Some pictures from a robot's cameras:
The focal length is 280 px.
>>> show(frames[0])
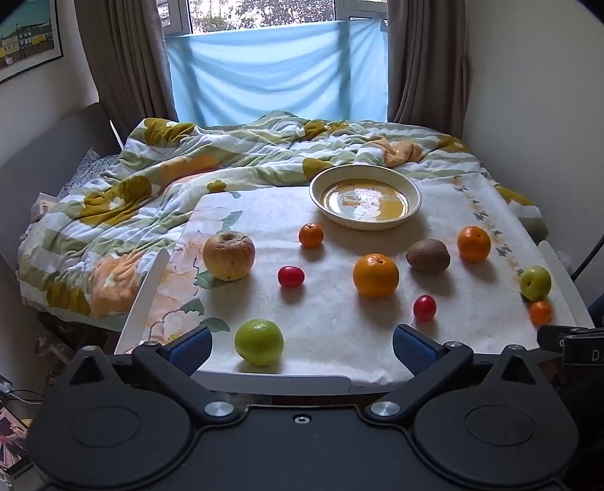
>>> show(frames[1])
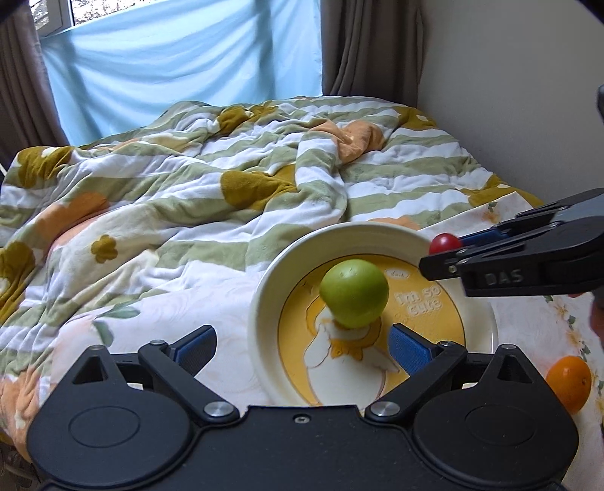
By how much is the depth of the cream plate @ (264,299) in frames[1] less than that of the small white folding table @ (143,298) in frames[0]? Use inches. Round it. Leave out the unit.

5

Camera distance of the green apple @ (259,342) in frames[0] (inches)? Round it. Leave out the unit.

11

